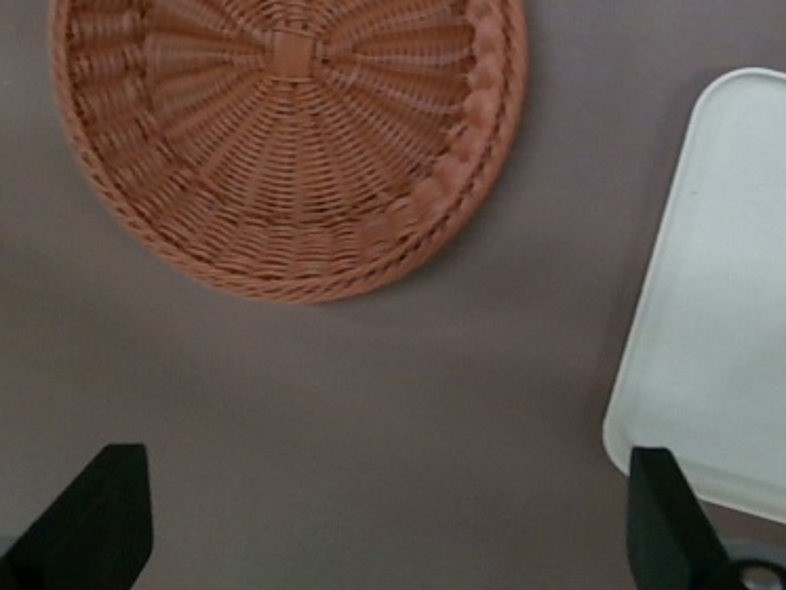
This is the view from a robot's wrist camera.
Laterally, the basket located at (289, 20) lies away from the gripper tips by 8.9 cm left.
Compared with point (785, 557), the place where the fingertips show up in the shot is higher.
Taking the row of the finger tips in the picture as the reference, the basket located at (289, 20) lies above it.
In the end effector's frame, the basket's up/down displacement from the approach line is 10.2 cm up.
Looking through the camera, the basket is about 50.6 cm away.
